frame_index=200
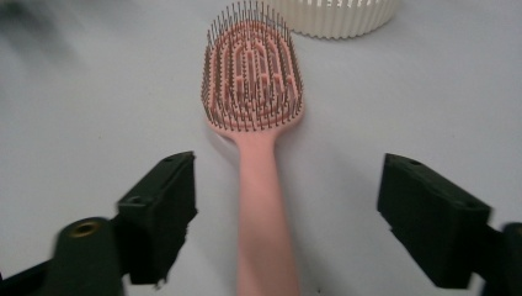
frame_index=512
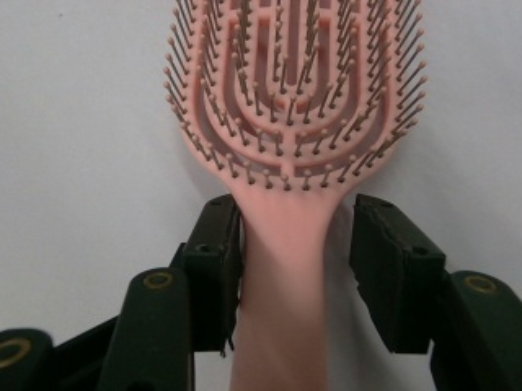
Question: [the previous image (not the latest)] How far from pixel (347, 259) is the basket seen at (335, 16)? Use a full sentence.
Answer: In the real scene, the basket seen at (335, 16) and pixel (347, 259) are separated by 182mm, point to point.

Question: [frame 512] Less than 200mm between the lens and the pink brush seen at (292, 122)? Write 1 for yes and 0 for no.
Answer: 1

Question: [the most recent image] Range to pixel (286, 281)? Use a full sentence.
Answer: Pixel (286, 281) lies at roughly 76mm from the camera.

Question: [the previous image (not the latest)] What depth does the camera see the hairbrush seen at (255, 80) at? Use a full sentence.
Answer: Looking through the camera, the hairbrush seen at (255, 80) is about 199mm away.

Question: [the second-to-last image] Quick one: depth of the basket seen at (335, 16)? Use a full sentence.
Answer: Relative to the camera, the basket seen at (335, 16) sits at a depth of 216mm.

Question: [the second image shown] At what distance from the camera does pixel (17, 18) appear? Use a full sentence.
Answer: The range from the camera to pixel (17, 18) is 128mm.

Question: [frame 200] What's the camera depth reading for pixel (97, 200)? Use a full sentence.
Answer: Pixel (97, 200) sits 170mm from the camera.

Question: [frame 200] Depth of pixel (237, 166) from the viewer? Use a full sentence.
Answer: The camera is separated from pixel (237, 166) by 175mm.

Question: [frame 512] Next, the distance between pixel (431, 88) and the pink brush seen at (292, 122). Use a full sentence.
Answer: The direct distance between pixel (431, 88) and the pink brush seen at (292, 122) works out to 59mm.

